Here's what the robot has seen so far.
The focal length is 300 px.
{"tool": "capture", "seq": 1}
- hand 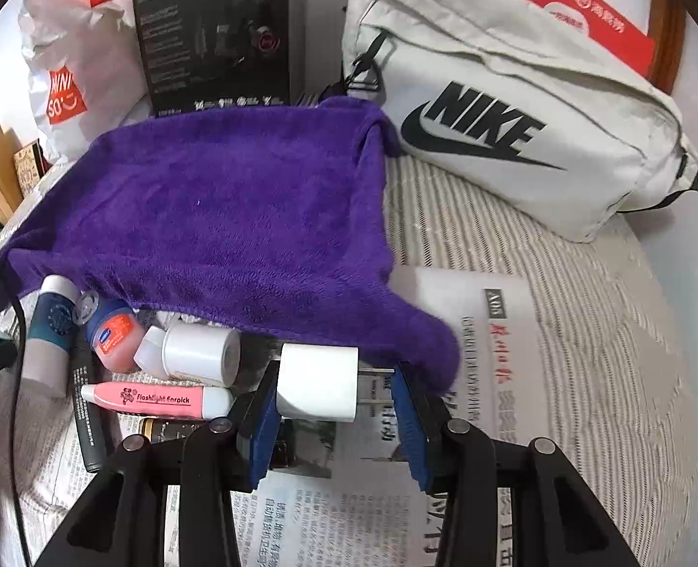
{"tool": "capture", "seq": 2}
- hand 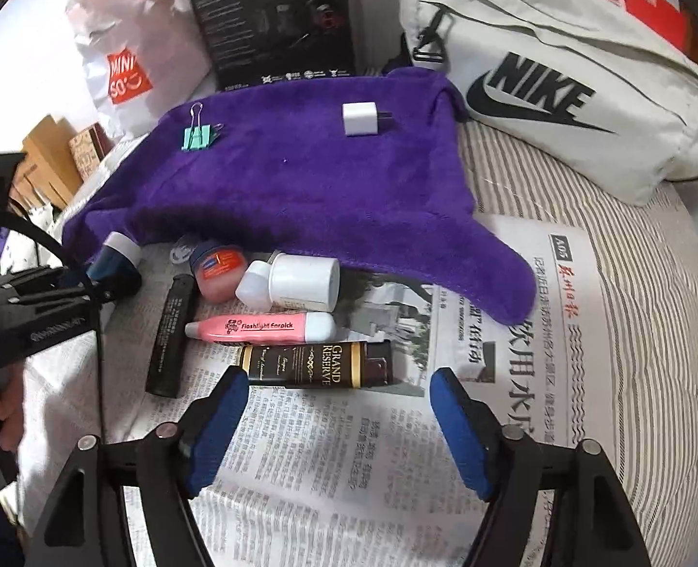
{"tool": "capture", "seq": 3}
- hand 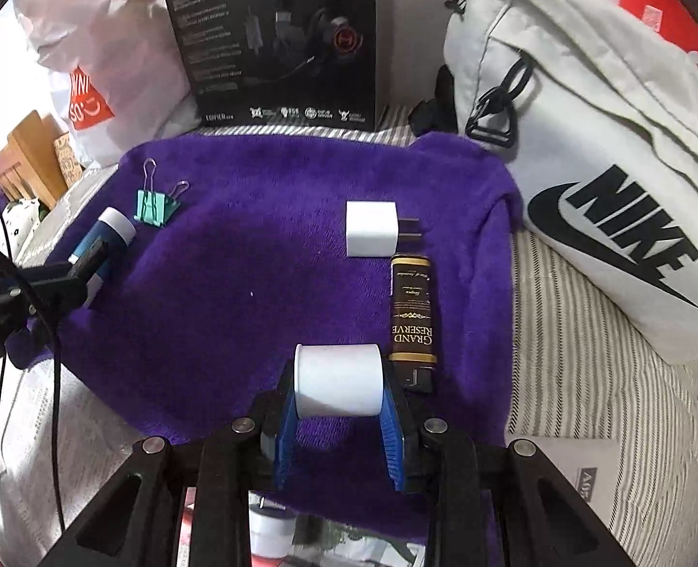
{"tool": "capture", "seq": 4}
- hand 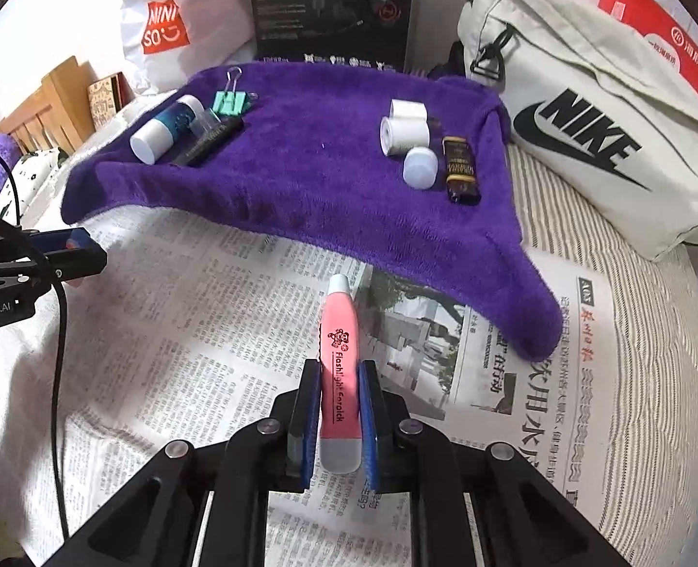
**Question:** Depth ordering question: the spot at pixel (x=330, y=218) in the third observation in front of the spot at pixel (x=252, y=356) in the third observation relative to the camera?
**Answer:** no

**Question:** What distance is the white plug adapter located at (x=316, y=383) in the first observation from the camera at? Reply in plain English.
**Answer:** The white plug adapter located at (x=316, y=383) in the first observation appears at a camera distance of 96 mm.

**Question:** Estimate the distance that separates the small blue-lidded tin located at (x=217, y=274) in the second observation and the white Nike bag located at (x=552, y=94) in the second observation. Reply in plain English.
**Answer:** The distance from the small blue-lidded tin located at (x=217, y=274) in the second observation to the white Nike bag located at (x=552, y=94) in the second observation is 291 mm.

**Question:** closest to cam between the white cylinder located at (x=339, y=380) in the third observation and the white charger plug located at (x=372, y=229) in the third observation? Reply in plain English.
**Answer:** Of the white cylinder located at (x=339, y=380) in the third observation and the white charger plug located at (x=372, y=229) in the third observation, nearest the camera position is the white cylinder.

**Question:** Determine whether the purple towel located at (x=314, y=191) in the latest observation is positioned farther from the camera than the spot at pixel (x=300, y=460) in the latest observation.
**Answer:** yes

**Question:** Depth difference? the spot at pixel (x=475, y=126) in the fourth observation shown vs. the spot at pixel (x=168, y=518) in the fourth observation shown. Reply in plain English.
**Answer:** Along the optical axis, the spot at pixel (x=475, y=126) in the fourth observation shown is offset behind the spot at pixel (x=168, y=518) in the fourth observation shown by 186 mm.

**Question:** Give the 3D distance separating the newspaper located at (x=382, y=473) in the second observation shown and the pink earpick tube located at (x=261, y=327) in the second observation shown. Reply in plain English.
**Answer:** The segment joining the newspaper located at (x=382, y=473) in the second observation shown and the pink earpick tube located at (x=261, y=327) in the second observation shown has a length of 93 mm.

